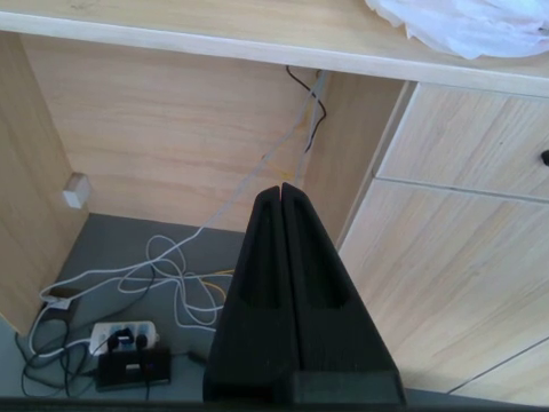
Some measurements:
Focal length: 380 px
[request] Where along the depth axis is the surface at 144,149, counting from the camera? No need to be exact.
[reply] 43 in
[request] Which is closer: the counter located at 231,34, the surface at 38,181?
[reply] The counter located at 231,34
[request] What's the depth to the surface at 144,348? No need to be exact.
[reply] 41 in
[request] Tell me the distance between the camera and the surface at 175,20. No need to be exact.
[reply] 15 in
[request] Is the distance from the camera to the surface at 288,119 smaller than the distance from the camera to the surface at 240,192?
[reply] Yes
[request] From where this photo was taken, how far away is the surface at 334,88? No need to be exact.
[reply] 31 in
